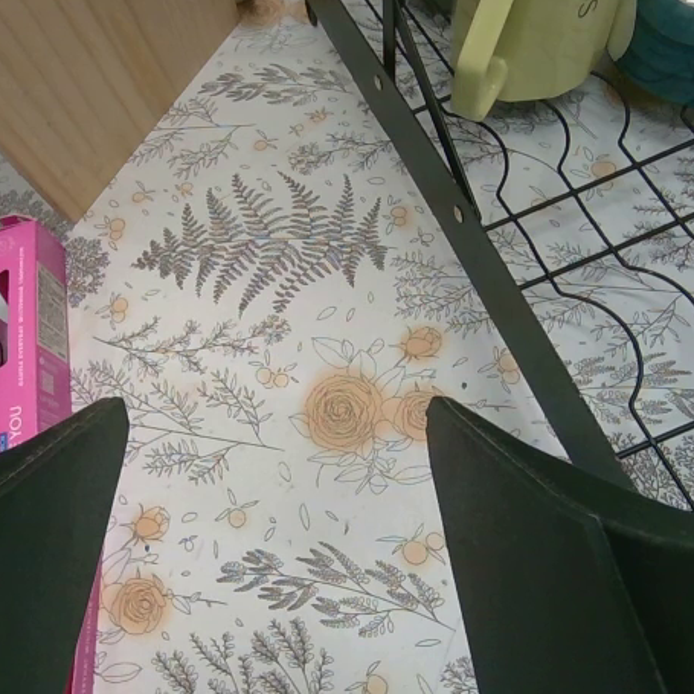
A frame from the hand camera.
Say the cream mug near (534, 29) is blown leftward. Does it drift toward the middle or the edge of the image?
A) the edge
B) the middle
B)

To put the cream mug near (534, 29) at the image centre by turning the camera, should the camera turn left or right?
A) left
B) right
B)

